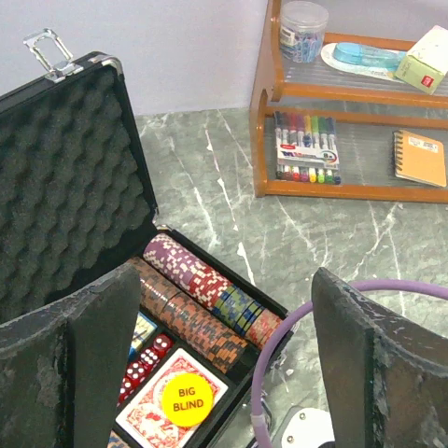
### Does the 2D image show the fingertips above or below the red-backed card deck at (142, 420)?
Above.

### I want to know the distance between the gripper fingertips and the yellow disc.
0.281 meters.

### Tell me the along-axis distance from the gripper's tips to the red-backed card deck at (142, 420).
0.015 meters.

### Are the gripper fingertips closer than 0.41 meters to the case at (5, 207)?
Yes.

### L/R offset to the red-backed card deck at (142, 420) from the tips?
0.087 meters to the left.

